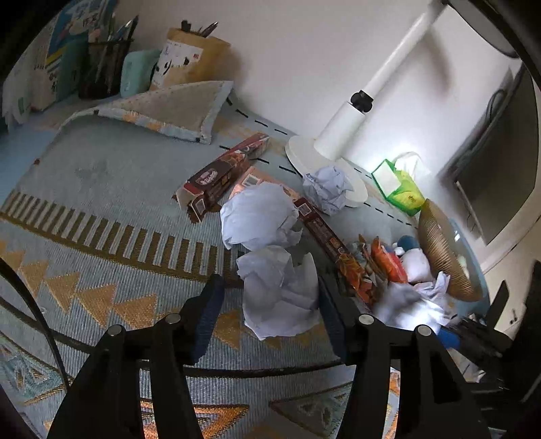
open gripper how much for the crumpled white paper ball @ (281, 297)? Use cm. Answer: Probably around 3.9 centimetres.
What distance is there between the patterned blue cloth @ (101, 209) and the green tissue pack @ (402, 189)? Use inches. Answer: Looks like 19.0 inches.
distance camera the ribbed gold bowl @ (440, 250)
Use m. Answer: 0.265 metres or so.
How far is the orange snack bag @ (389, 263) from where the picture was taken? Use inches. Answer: Its depth is about 7.7 inches.
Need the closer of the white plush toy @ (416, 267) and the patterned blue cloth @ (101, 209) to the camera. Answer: The patterned blue cloth is the nearer one.
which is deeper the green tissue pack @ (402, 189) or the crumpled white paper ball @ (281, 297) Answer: The green tissue pack is the farther one.
